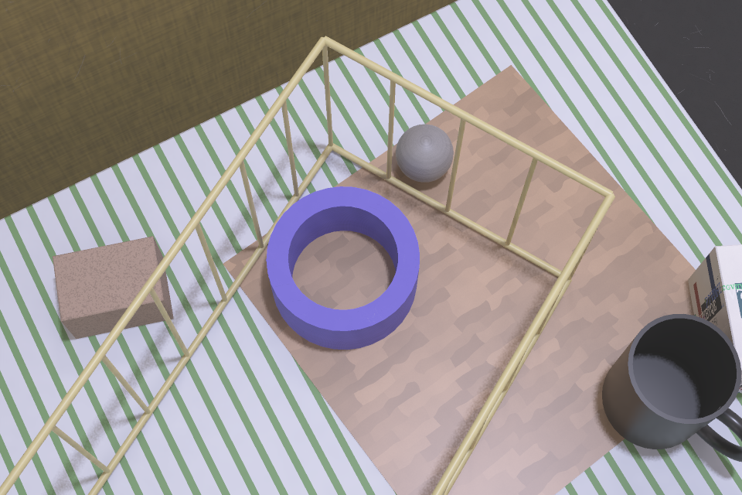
How far back from the lens is the box at (109, 286)? Tell me briefly.
Somewhere near 799 mm.
What depth does the camera see the point at (4, 9) at? Tell me briefly.
Estimated at 896 mm.
Tell me the distance from the camera to the point at (662, 398). Tell me briefly.
815 mm.
